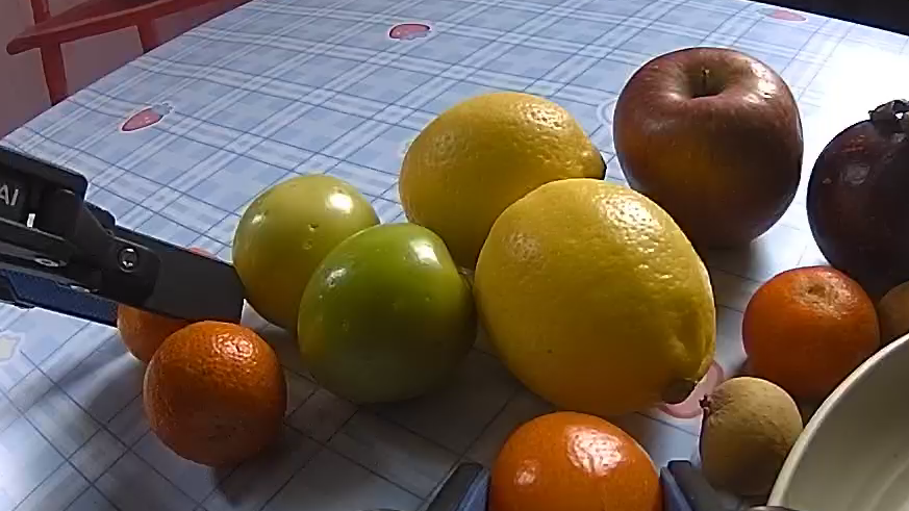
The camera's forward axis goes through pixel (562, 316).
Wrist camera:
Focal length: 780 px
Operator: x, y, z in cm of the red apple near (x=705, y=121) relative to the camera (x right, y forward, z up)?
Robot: (4.3, 22.3, 5.1)
